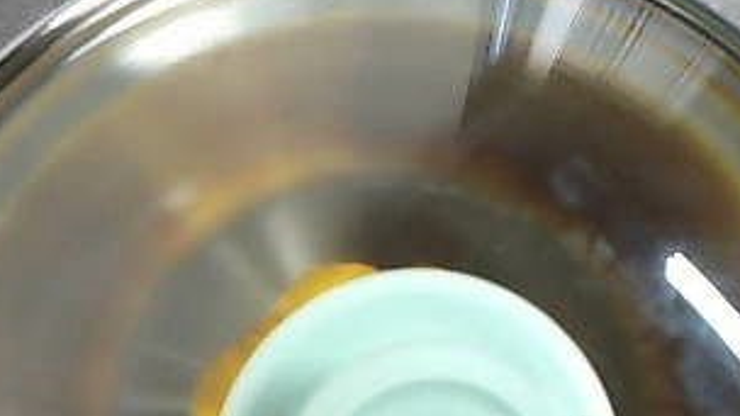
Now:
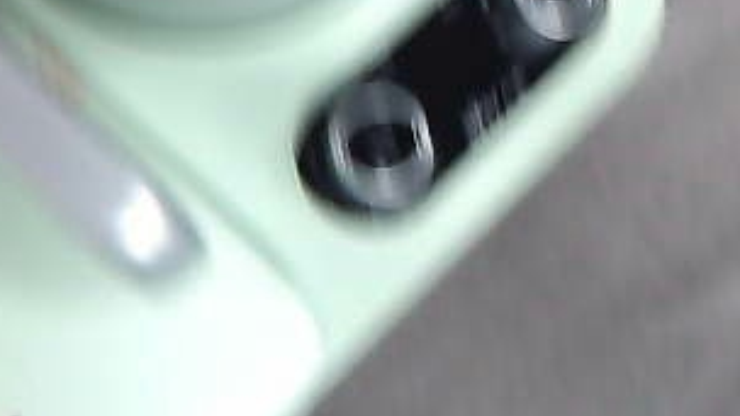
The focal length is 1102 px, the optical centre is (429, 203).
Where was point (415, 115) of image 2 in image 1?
out of view
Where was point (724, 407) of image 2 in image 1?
out of view
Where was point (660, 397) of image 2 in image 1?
out of view
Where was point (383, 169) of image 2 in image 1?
out of view
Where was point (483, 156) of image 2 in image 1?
out of view
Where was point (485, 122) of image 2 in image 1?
out of view
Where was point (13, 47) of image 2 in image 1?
out of view
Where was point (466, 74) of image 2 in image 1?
out of view
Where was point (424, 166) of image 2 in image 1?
out of view
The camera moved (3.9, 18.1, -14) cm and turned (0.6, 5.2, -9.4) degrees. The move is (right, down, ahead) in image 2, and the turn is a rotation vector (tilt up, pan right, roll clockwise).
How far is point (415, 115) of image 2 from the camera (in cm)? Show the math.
Same point in image 1: out of view, so can't triangulate
Depth by eye ~ 35.8 cm
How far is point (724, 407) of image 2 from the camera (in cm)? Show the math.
Same point in image 1: out of view, so can't triangulate
Depth by eye ~ 43.8 cm
